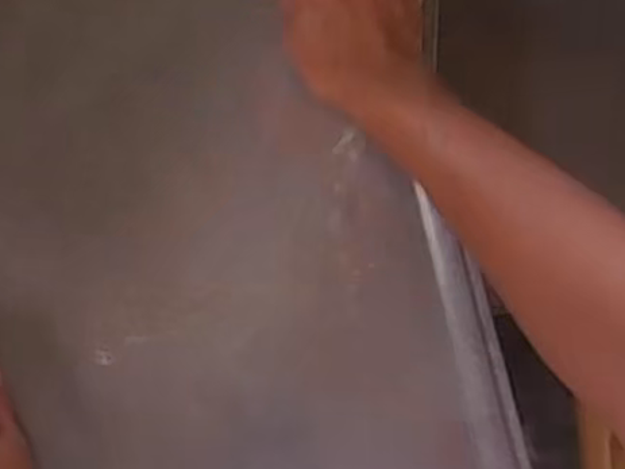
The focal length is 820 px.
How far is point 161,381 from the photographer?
47.0 centimetres

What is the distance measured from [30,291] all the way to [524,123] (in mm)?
444

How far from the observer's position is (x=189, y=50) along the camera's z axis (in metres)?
0.505

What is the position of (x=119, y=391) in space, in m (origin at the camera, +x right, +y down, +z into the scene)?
(-0.112, 0.091, 0.467)

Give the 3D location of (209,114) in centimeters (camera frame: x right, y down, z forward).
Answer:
(-6.4, -7.4, 50.3)

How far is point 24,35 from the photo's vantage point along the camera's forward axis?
1.600ft

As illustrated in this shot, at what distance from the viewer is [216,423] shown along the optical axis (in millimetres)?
471

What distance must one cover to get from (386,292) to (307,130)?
108 mm

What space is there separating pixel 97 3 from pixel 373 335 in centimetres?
26.3

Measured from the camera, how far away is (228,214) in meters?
0.496

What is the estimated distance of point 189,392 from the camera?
1.547 ft

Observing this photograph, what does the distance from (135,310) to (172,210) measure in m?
0.064

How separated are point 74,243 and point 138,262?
0.130 ft

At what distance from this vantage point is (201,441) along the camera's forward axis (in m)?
0.468

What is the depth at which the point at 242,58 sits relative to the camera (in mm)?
508

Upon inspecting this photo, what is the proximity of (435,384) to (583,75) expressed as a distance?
35.1 cm

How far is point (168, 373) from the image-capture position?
1.547 ft

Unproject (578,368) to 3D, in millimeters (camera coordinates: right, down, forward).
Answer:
(108, 55, 367)
